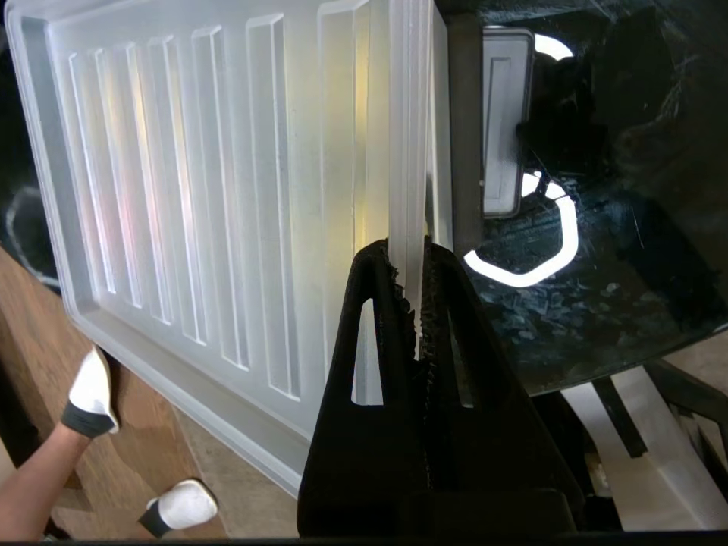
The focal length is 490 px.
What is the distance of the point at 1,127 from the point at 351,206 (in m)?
0.431

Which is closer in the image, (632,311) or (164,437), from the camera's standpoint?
(632,311)

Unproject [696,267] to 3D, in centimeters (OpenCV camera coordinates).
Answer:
(19.2, -0.3, 28.3)

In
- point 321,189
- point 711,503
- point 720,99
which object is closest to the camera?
point 321,189

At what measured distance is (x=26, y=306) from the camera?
1143 mm

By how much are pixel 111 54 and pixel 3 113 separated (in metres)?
0.291

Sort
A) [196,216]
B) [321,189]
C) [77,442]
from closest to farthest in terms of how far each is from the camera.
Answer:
[321,189] < [196,216] < [77,442]

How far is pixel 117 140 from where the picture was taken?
0.232 m

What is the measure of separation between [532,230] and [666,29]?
0.124 metres

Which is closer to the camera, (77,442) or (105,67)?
(105,67)

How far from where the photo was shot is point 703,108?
0.254m

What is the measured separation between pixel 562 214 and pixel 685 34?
4.23 inches

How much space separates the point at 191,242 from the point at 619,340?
0.265 meters

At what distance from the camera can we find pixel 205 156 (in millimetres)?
194

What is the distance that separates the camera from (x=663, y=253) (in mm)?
287

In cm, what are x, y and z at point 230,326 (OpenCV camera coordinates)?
(-5.8, 2.3, 21.1)

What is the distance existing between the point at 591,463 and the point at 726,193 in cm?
44.2

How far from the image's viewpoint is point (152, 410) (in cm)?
113.1

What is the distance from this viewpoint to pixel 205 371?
0.225m

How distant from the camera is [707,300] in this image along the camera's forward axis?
0.943 feet

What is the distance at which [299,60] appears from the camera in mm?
156

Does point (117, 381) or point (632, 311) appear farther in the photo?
point (117, 381)

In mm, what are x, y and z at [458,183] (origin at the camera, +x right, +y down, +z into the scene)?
(59, -57, 311)
